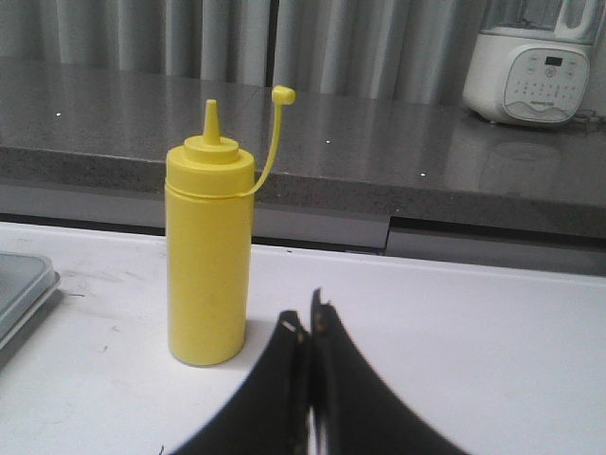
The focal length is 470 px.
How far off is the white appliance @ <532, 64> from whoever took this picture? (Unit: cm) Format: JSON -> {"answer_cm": 83.8}
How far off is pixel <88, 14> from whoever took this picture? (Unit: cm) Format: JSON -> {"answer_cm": 106.9}
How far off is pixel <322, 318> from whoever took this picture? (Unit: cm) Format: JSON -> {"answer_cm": 10.6}
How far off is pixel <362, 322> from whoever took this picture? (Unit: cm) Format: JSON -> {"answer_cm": 44.1}
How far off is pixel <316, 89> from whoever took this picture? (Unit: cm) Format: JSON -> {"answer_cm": 111.4}
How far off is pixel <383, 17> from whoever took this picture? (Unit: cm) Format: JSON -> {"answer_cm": 104.3}
